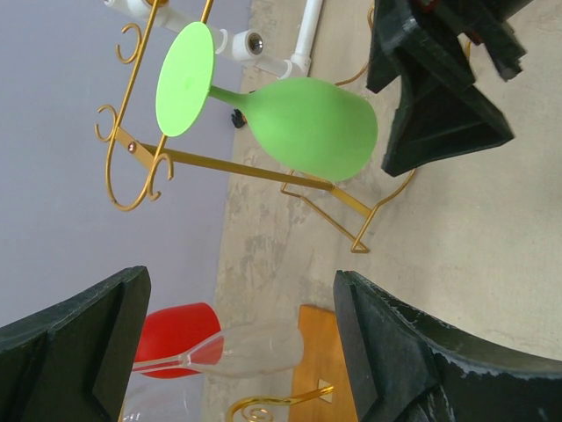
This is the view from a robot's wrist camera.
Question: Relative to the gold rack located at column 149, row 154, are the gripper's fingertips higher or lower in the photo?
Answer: Lower

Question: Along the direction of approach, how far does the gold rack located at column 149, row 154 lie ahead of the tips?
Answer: 146 mm

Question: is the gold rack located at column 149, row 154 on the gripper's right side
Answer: No

